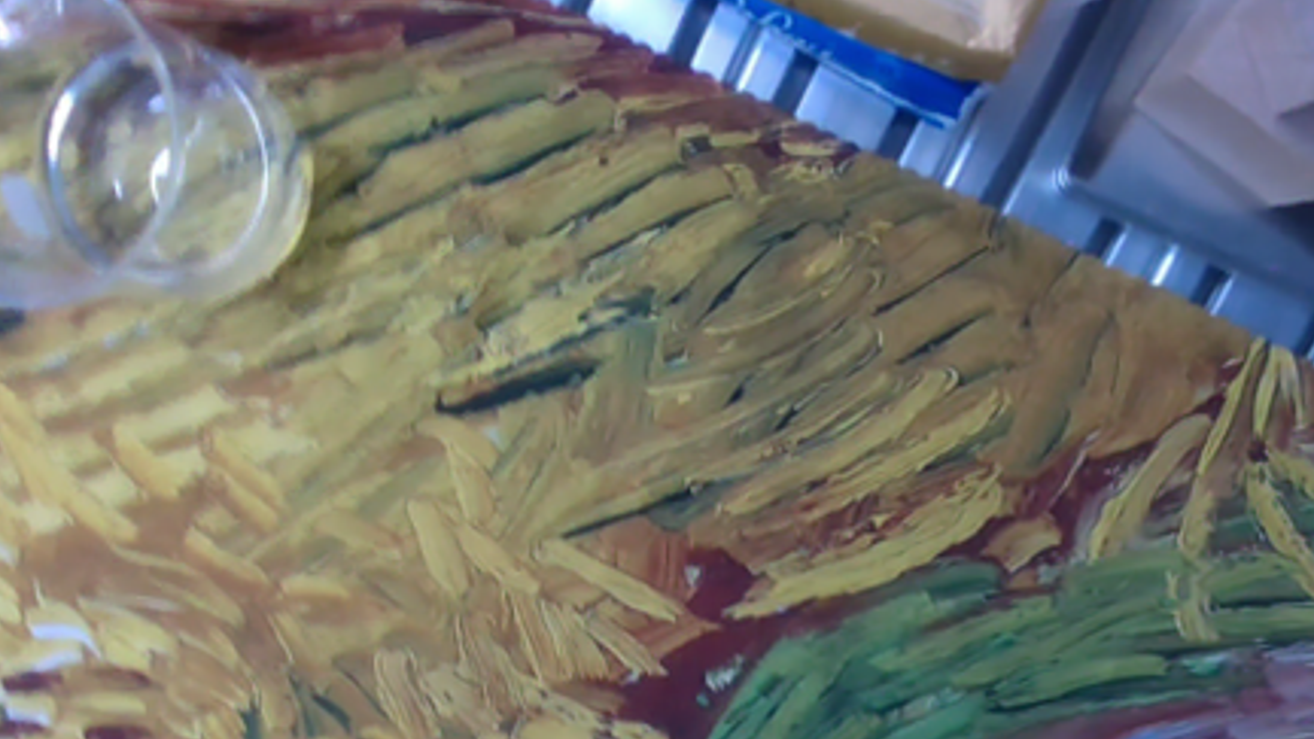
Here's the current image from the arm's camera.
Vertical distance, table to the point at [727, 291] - 0.0 cm
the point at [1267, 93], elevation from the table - 8.8 cm
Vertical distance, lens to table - 49.1 cm
